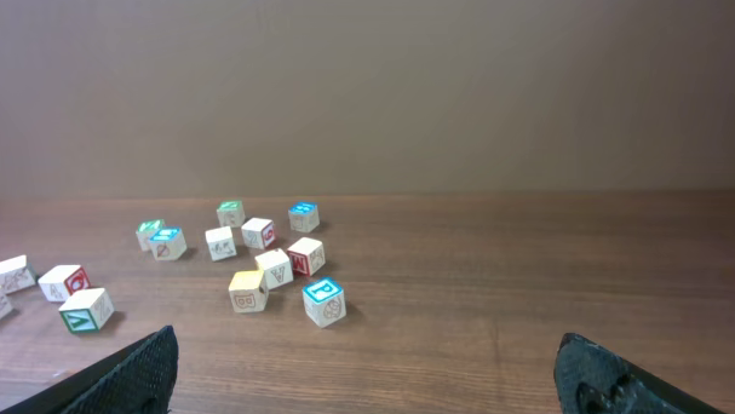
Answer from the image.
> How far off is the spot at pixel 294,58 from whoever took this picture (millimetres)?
About 563 mm.
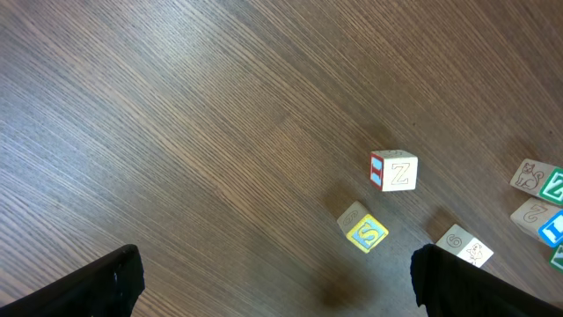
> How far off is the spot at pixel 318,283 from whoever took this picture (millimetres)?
About 299 mm.
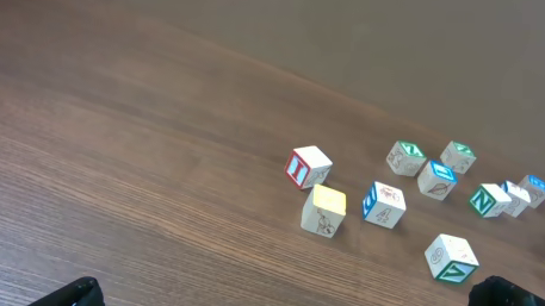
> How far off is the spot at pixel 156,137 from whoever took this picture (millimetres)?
About 373 mm.
